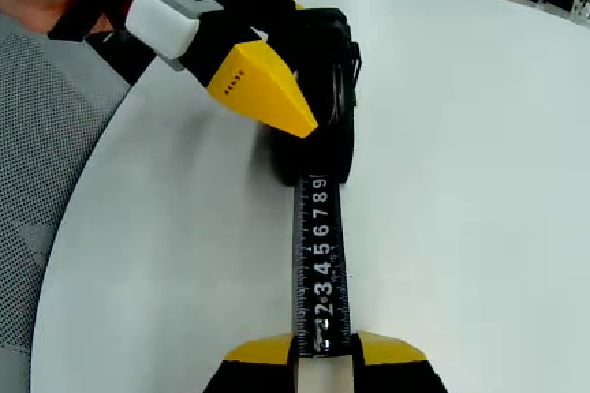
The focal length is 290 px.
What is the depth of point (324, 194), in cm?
15.1
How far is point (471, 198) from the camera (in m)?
0.160
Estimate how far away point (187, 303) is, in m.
0.139
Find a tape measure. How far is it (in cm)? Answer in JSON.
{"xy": [322, 321], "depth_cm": 11.6}
